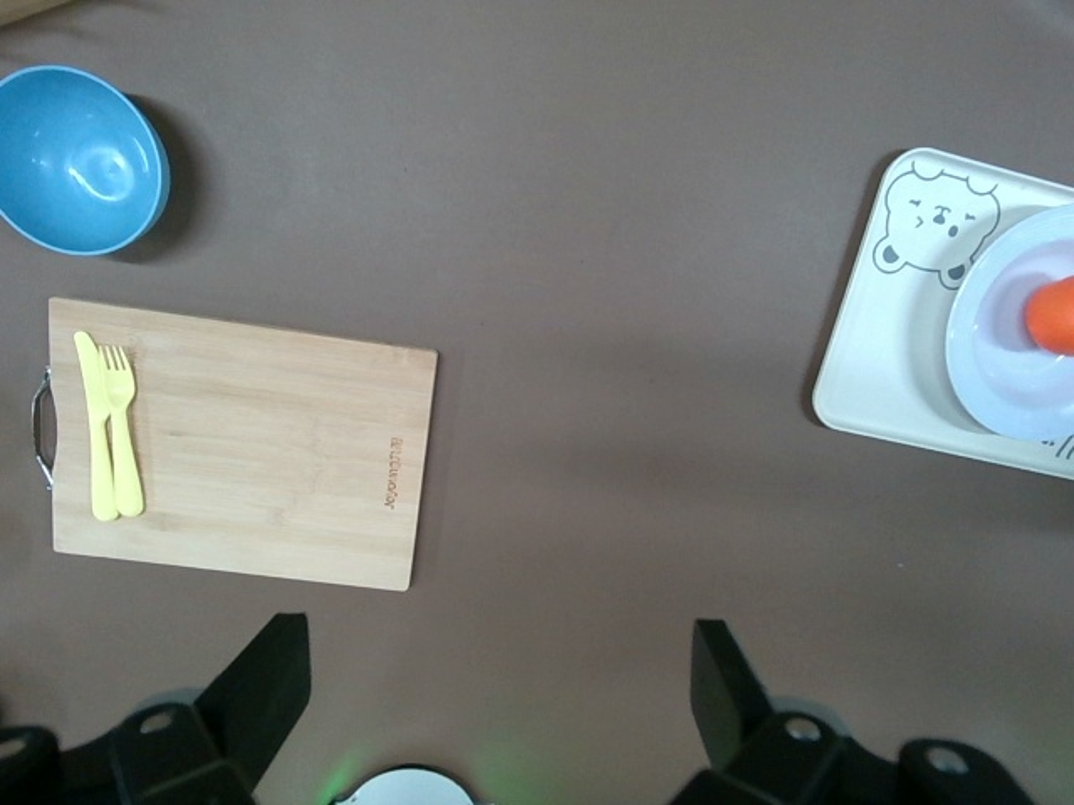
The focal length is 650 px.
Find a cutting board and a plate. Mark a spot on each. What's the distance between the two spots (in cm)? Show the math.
Cutting board: at (281, 440), depth ≈ 59.0 cm
Plate: at (1012, 384), depth ≈ 64.5 cm
Offset across the image ≈ 71.0 cm
Depth offset = 64.5 − 59.0 = 5.5 cm
Distance = √(offset across the image² + depth offset²) = √(71.0² + 5.5²) = 71.2 cm
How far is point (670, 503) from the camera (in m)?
0.65
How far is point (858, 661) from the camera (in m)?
0.71
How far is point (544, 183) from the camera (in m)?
0.57
